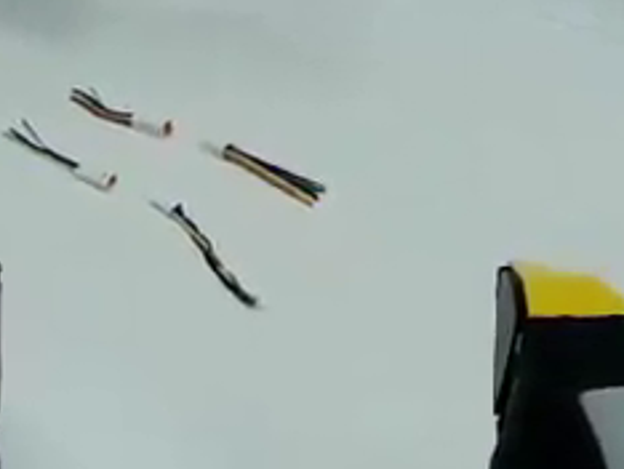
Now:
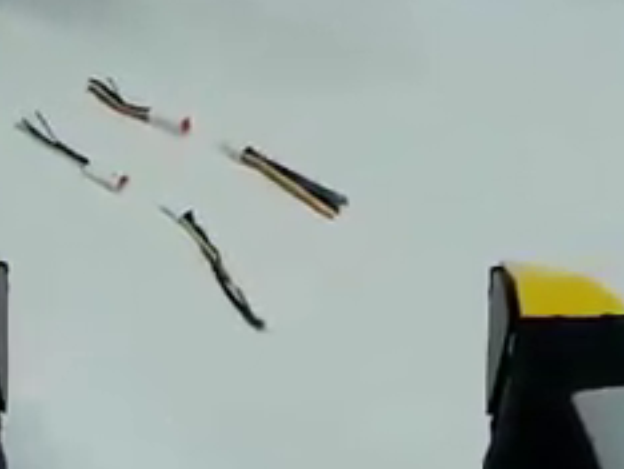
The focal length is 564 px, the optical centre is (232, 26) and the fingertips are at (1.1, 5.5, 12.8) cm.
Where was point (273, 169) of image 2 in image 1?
[254, 164]
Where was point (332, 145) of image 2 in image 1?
[306, 143]
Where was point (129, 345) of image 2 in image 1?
[129, 332]
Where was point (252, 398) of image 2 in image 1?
[251, 376]
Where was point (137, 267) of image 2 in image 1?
[129, 261]
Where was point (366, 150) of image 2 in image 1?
[340, 145]
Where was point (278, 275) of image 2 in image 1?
[269, 261]
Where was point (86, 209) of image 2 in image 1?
[77, 207]
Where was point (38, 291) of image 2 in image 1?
[31, 292]
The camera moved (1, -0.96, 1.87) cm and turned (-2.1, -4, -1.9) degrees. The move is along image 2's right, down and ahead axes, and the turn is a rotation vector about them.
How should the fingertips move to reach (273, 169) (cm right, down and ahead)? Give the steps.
Match in image 1: (254, 164)
Lens distortion: small
Corrected for the turn = (254, 164) rotated by (2.1, 4, 1.9) degrees = (289, 144)
Parallax in y = 144 - 169 = -25 px
Pixels from centre = 144 - 26 = 118 px
Depth = (focal length * move down - pixels from centre * move ahead) / parallax = (564 * (-0.96) - 118 * 1.87) / (-25) = (-541.44 - 220.66) / (-25) = -762.1 / (-25) = 30.5 cm
Right of the camera ≈ 2.3 cm
Down from the camera ≈ 7.9 cm
From the fingertips = (right, down, depth) - fingertips = (2.3, 7.9, 30.5) - (1.1, 5.5, 12.8) = (1.2, 2.4, 17.7) cm
Between the fingers? no
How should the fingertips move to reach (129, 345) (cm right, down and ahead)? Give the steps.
Match in image 1: (129, 332)
Lens distortion: too large to triangulate
Depth by eye ≈ 21.3 cm
Right of the camera ≈ -4.4 cm
Down from the camera ≈ 13.8 cm
From the fingertips = (right, down, depth) - fingertips = (-4.4, 13.8, 21.3) - (1.1, 5.5, 12.8) = (-5.5, 8.3, 8.5) cm
Between the fingers? no
